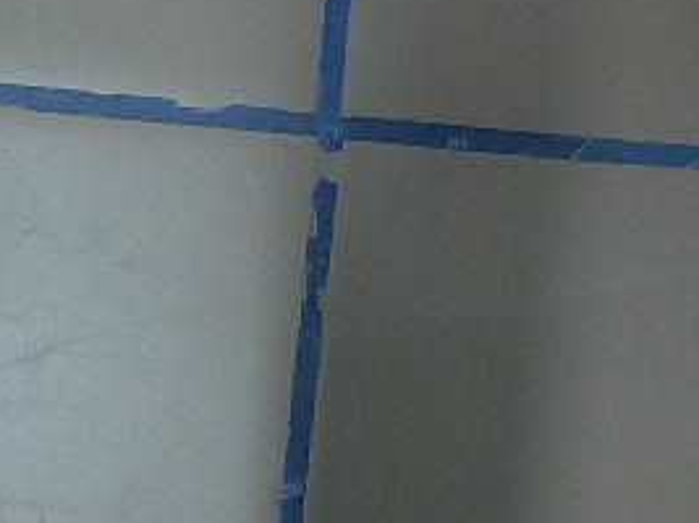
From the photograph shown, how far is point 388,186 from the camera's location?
0.502 m

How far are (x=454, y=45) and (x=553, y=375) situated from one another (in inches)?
5.71

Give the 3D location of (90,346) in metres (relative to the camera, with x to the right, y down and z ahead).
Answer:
(-0.108, 0.036, 0.502)

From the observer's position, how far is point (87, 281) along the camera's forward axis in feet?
1.632

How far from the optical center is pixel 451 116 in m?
0.499

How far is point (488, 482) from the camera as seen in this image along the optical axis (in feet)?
1.733

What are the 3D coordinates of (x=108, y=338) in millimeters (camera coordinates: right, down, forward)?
(-101, 32, 502)

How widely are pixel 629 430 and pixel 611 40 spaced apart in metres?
0.165

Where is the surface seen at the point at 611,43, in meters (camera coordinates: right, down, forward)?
(0.106, -0.089, 0.500)

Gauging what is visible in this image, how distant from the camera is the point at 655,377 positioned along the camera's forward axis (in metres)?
0.527

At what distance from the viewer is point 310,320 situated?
1.670ft

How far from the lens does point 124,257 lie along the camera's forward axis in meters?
0.497

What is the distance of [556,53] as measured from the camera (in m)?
0.499

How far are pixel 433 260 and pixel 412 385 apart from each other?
54 mm

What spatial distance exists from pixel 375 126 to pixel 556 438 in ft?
0.505

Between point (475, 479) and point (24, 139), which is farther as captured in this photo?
point (475, 479)

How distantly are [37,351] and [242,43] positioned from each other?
0.154 metres

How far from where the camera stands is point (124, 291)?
0.500 m

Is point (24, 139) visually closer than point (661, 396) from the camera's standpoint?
Yes

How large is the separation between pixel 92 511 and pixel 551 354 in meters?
0.205
